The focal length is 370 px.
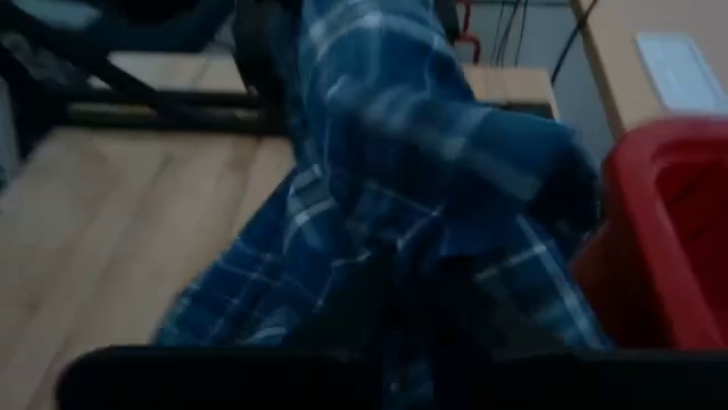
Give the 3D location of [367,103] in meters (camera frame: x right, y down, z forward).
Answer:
(0.000, -0.031, 0.111)

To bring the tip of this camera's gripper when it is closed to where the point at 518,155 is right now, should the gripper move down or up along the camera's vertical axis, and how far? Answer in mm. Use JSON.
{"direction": "up", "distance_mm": 31}

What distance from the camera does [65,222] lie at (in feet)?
1.534

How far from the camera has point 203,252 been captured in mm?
434

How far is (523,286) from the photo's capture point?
102 mm

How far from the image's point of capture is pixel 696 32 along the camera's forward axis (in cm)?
56.7

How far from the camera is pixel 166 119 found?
0.544 m

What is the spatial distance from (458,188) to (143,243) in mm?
459

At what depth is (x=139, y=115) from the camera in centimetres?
55.9

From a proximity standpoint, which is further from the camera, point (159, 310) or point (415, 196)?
point (159, 310)

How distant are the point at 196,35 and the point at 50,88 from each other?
33.20 inches

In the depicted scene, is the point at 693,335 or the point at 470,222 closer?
the point at 470,222

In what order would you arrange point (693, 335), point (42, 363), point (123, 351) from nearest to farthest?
1. point (123, 351)
2. point (693, 335)
3. point (42, 363)

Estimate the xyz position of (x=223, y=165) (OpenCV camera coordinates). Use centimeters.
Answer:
(-19.8, -5.8, 51.1)

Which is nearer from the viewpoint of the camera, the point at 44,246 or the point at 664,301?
the point at 664,301

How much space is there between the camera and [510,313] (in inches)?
2.75

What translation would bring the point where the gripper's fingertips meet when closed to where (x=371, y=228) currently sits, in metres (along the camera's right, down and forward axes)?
(-0.009, -0.012, -0.001)

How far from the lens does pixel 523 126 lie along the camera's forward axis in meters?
0.092

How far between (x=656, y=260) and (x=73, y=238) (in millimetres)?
570

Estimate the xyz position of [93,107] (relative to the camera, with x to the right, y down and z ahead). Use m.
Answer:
(-0.433, -0.158, 0.581)

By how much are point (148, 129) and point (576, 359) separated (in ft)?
2.112

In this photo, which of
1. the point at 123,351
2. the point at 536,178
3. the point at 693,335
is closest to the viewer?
the point at 123,351

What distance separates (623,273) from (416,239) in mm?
137

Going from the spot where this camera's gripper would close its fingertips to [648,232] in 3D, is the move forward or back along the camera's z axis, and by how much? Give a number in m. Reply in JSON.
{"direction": "forward", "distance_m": 0.050}

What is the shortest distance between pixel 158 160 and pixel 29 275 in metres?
0.201

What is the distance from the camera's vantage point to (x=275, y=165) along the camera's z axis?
0.507 metres

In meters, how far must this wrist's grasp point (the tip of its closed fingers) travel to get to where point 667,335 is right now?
0.112
